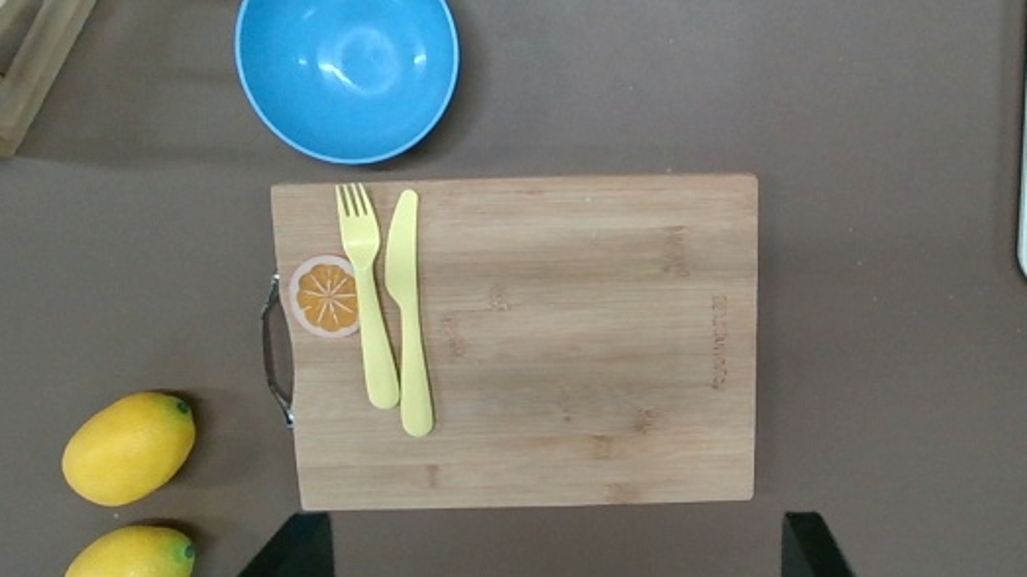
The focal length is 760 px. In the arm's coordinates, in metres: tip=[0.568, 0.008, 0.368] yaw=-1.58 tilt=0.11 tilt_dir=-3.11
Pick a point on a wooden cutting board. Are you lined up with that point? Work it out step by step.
Wooden cutting board: at (590, 303)
Spot straight below the gripper: (589, 228)
Gap right in the image: about -0.001 m
Gap up in the image: about -0.053 m
Image right, in the arm's axes = (cos(yaw), sin(yaw)) = (cos(-1.58), sin(-1.58)) = (-0.009, -1.000)
Image up, in the arm's axes = (-sin(yaw), cos(yaw)) = (1.000, -0.009)
Move = gap right * image right + gap up * image up = -0.001 * (-0.009, -1.000) + (-0.053) * (1.000, -0.009) = (-0.053, 0.001) m
Target = tip + move = (0.568, 0.008) + (-0.053, 0.001) = (0.515, 0.009) m
Length of the move = sqrt((-0.053)^2 + 0.001^2) = 0.053 m
Lined up (within 0.02 m)? 0.053 >= 0.02, so no
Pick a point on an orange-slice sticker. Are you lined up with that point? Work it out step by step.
Orange-slice sticker: at (323, 283)
Spot straight below the gripper: (589, 228)
Gap right in the image: about -0.184 m
Gap up in the image: about -0.035 m
Image right, in the arm's axes = (cos(yaw), sin(yaw)) = (cos(-1.58), sin(-1.58)) = (-0.009, -1.000)
Image up, in the arm's axes = (-sin(yaw), cos(yaw)) = (1.000, -0.009)
Move = gap right * image right + gap up * image up = -0.184 * (-0.009, -1.000) + (-0.035) * (1.000, -0.009) = (-0.033, 0.184) m
Target = tip + move = (0.568, 0.008) + (-0.033, 0.184) = (0.535, 0.192) m
Length of the move = sqrt((-0.033)^2 + 0.184^2) = 0.187 m
Lined up (within 0.02 m)? 0.187 >= 0.02, so no
